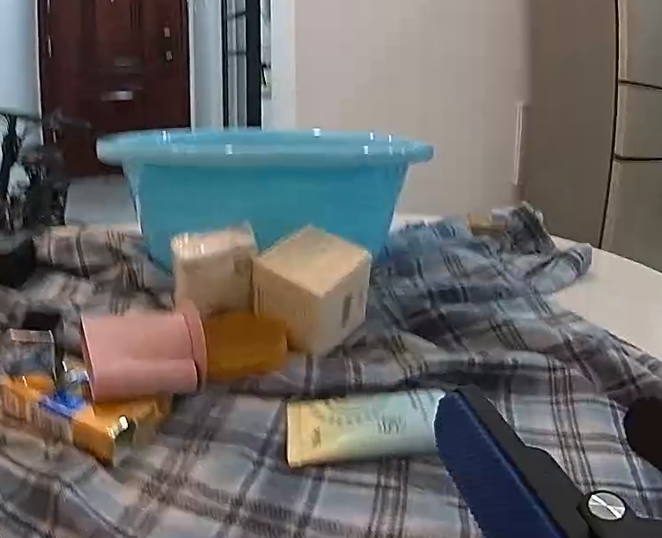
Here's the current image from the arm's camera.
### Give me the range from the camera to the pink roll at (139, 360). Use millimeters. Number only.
267

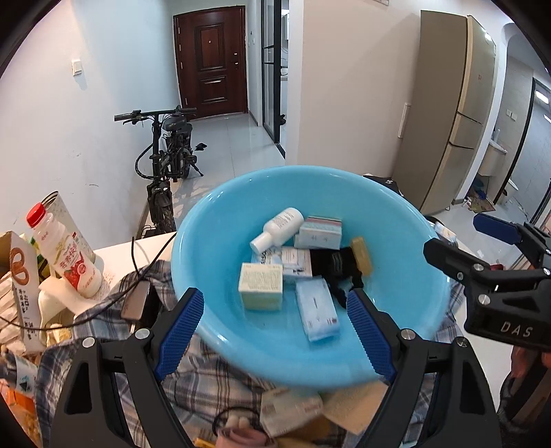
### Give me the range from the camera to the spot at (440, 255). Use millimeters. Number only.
106

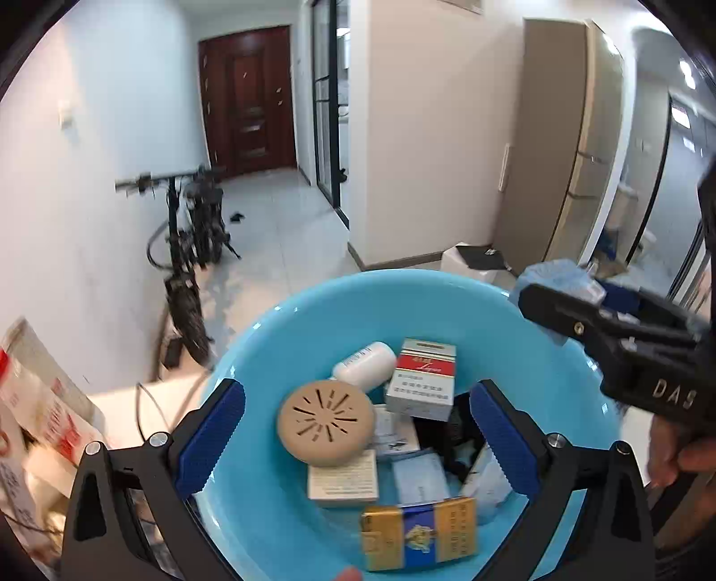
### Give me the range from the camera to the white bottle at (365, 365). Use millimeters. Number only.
248

